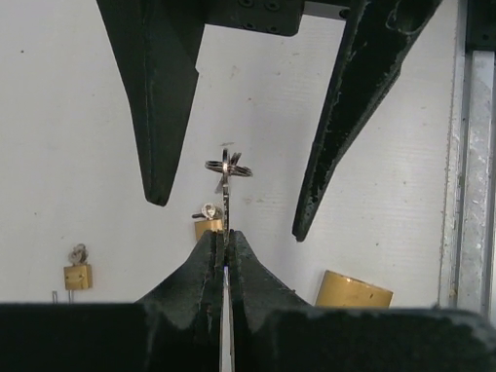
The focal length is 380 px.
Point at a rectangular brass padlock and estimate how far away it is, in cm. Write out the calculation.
Location: (77, 276)
Edge pixels: (77, 265), (79, 289)
Size in pixels = √((79 − 77)² + (289 − 265)²) = 24 px
True size ≈ 2.7 cm
Depth = focal length × true size ÷ size in pixels = 380 × 2.7 ÷ 24 = 42.8 cm
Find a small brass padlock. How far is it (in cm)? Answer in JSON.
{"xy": [211, 222], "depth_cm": 40.6}
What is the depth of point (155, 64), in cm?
11.7
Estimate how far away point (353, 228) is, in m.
0.40
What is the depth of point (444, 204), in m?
0.39
